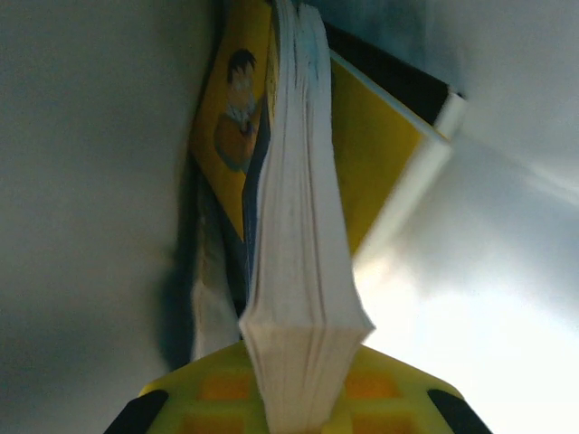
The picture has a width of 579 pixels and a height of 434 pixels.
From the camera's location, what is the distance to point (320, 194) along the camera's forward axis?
0.199 feet

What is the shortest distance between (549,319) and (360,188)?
99 mm

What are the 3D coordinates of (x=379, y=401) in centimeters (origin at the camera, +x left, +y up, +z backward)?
(-1.5, -3.1, -6.0)

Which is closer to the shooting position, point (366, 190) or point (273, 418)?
point (273, 418)

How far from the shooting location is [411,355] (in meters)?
0.210

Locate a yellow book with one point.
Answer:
(375, 154)

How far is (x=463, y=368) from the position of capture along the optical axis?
0.600ft

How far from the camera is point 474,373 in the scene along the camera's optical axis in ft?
0.585

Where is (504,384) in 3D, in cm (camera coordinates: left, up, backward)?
(-10.1, -7.8, -16.6)

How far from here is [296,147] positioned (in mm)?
65

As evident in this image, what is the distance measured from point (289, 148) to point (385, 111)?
8.6 centimetres

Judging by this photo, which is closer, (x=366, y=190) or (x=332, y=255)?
(x=332, y=255)

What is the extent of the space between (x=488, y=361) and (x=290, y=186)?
166 millimetres

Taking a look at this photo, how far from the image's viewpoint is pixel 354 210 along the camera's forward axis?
5.98 inches

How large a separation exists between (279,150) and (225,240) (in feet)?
0.693

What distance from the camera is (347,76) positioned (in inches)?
5.76

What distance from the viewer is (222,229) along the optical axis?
270 mm

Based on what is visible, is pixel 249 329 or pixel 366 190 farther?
pixel 366 190
